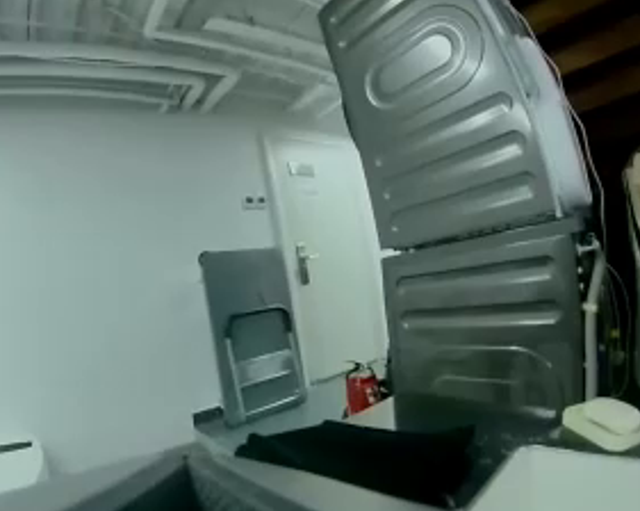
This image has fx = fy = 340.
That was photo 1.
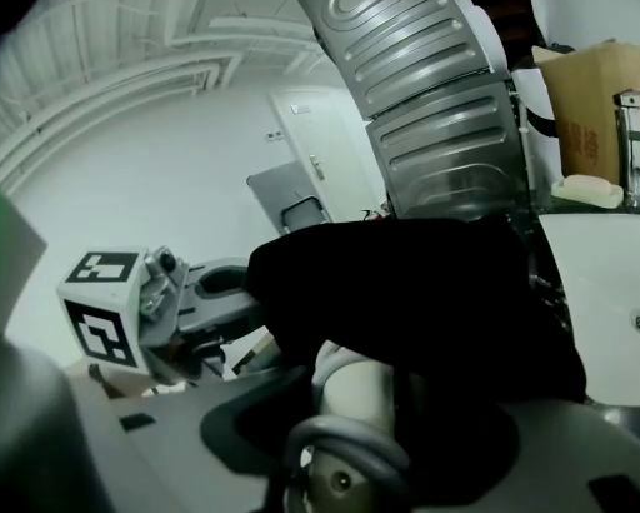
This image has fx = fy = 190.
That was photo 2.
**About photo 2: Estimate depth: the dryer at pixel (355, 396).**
0.06 m

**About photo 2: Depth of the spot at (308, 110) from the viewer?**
2.28 m

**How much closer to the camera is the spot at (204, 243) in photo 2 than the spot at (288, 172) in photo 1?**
1.36 m

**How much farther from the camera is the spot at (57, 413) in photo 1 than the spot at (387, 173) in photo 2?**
0.68 m

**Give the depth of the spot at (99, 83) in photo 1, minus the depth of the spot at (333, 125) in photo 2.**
-0.76 m

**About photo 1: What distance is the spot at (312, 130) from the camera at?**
3.28 m

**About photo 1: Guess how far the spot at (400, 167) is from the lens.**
0.99 m

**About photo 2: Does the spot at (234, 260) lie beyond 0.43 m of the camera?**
no

